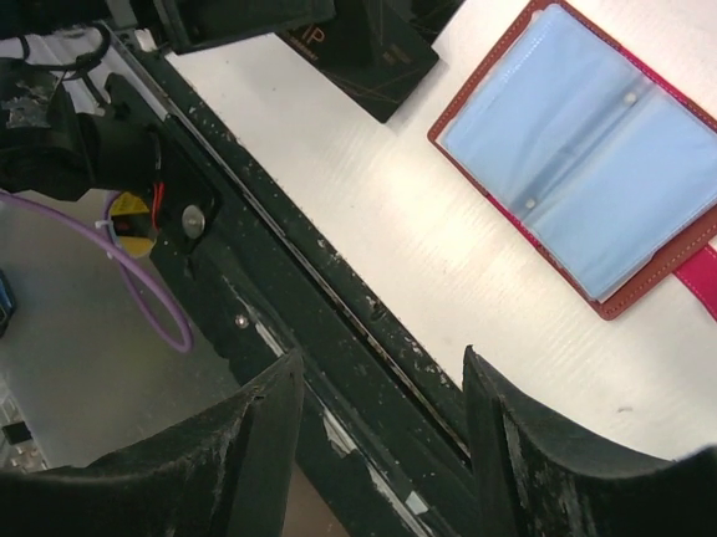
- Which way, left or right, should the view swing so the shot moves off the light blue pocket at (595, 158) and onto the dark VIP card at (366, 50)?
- Left
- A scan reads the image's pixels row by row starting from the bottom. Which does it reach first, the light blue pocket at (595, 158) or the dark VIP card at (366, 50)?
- The light blue pocket
